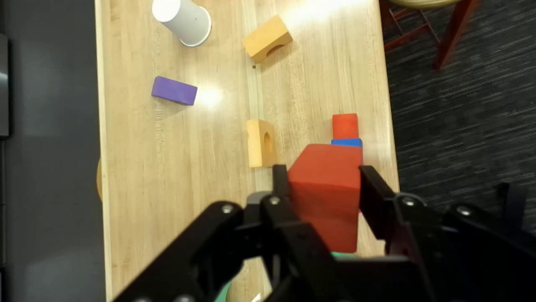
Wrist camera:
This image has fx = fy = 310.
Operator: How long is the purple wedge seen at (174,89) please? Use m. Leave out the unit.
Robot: 0.081
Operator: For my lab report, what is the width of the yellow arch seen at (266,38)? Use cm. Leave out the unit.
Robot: 4.5
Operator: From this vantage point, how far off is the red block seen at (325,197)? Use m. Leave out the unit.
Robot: 0.144
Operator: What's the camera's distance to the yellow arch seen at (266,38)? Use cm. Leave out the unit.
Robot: 51.5
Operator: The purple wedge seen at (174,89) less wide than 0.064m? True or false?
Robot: True
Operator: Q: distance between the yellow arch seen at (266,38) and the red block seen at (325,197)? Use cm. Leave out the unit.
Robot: 42.7
